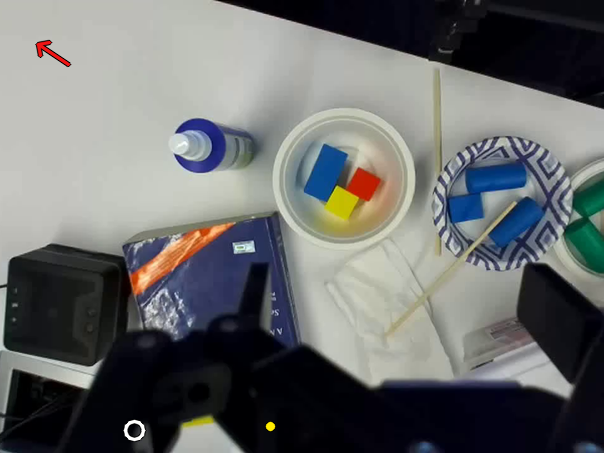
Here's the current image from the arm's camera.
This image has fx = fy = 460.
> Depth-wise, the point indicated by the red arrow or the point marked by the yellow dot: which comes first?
point marked by the yellow dot
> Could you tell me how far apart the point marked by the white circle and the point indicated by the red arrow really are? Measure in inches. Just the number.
25
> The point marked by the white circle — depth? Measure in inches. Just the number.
3
